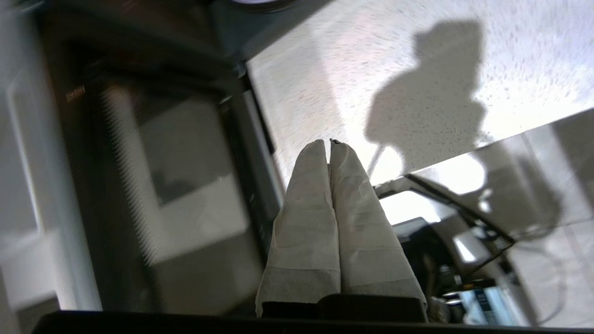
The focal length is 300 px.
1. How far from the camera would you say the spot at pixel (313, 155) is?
10.6 cm.
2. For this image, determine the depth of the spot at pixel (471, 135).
31.7 cm.
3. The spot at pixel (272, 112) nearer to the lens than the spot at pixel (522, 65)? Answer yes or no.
No.
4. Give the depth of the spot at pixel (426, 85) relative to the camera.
33.2 cm.
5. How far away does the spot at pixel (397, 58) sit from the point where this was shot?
34.2 cm.
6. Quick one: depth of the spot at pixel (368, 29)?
35.4 cm.
